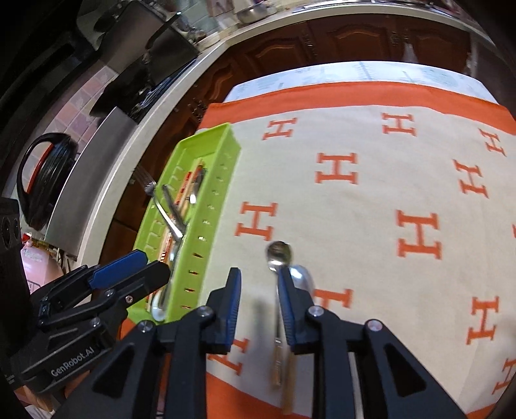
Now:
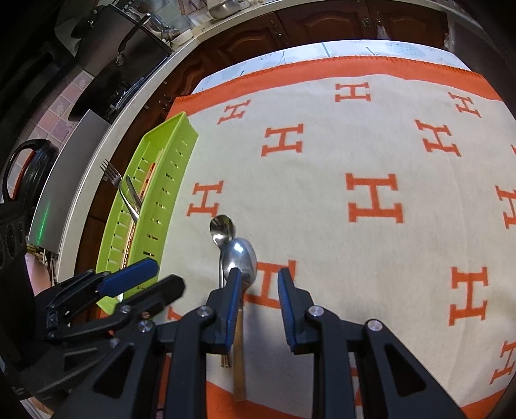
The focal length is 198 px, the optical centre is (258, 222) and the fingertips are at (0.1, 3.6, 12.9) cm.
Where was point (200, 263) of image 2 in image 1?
[252, 285]
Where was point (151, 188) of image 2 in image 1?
[197, 203]
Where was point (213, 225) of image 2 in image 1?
[273, 251]
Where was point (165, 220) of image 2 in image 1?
[210, 238]
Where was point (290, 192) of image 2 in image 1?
[346, 224]
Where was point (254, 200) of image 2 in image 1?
[311, 228]
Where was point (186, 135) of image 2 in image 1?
[229, 148]
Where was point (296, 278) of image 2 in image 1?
[351, 305]
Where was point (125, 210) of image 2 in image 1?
[160, 220]
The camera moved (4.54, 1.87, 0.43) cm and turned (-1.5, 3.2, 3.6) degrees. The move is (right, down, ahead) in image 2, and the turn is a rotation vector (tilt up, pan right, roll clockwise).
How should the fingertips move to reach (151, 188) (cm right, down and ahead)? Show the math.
In image 1: (197, 203)
Lens distortion: too large to triangulate
Depth by eye ≈ 20.6 cm
Right of the camera ≈ -12.7 cm
Down from the camera ≈ -4.0 cm
Offset = (right, down, depth) - fingertips = (-12.7, -4.0, 20.6) - (0.1, 3.6, 12.9) = (-12.8, -7.6, 7.7) cm
Between the fingers? no
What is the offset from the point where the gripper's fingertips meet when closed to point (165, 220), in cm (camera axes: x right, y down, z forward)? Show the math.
In image 1: (210, 238)
Lens distortion: too large to triangulate
Depth by eye ≈ 23.0 cm
Right of the camera ≈ -11.8 cm
Down from the camera ≈ -0.2 cm
Offset = (right, down, depth) - fingertips = (-11.8, -0.2, 23.0) - (0.1, 3.6, 12.9) = (-11.9, -3.8, 10.1) cm
Between the fingers? no
